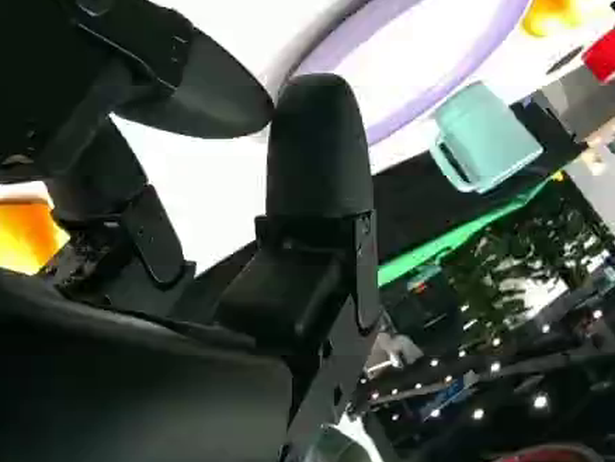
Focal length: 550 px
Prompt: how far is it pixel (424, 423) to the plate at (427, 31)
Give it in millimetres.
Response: 5767 mm

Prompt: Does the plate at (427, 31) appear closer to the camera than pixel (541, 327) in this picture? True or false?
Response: true

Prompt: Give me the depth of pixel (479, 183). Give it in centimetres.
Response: 55.7 cm

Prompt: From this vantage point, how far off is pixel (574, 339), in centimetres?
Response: 469.2 cm

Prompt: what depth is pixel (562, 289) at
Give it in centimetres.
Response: 442.3 cm

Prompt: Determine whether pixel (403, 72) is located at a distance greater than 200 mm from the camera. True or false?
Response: true

